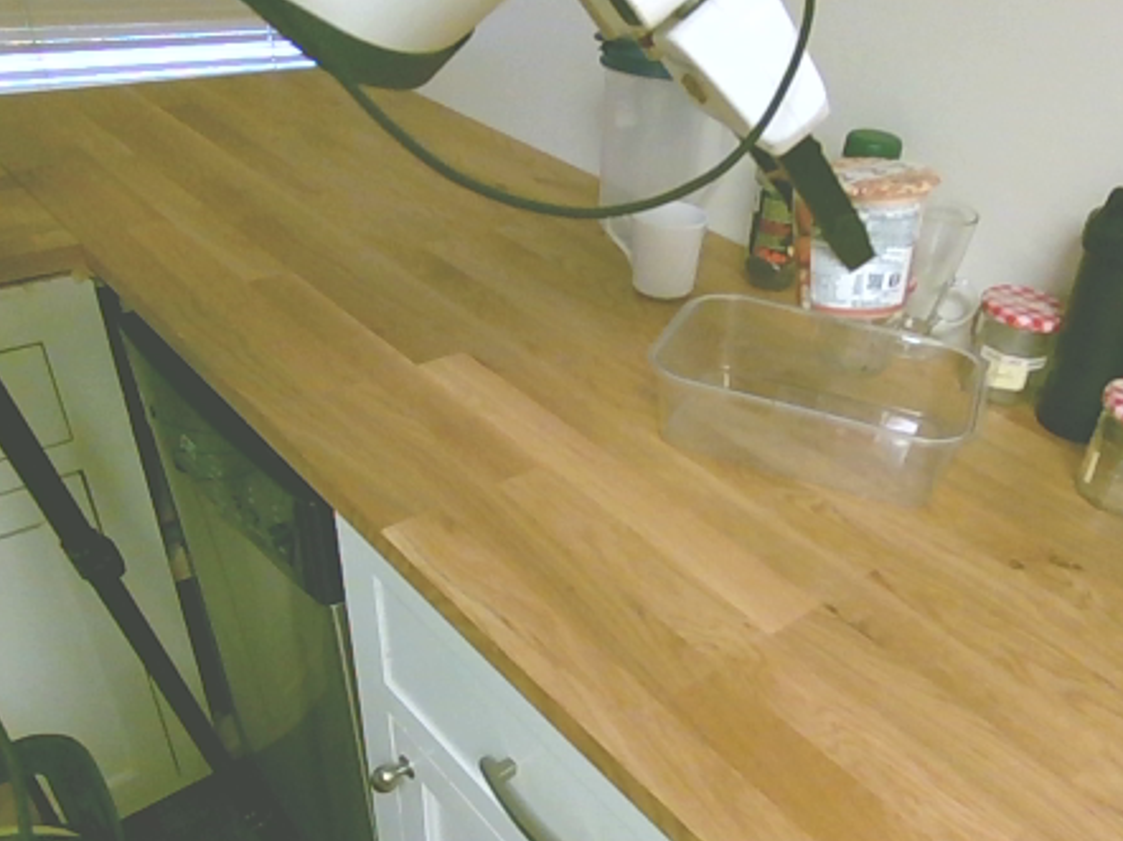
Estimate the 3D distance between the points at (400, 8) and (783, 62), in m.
0.166
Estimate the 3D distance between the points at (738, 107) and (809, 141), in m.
0.073
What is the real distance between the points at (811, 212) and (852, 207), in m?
0.024
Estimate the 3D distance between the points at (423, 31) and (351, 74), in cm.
3.8
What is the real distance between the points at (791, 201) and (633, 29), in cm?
16.3
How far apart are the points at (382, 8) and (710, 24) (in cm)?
14.0
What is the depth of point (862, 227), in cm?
55.3
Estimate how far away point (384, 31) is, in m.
0.424
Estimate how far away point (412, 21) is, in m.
0.423
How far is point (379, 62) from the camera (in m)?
0.438
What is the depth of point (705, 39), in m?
0.442
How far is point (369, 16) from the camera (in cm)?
41.8
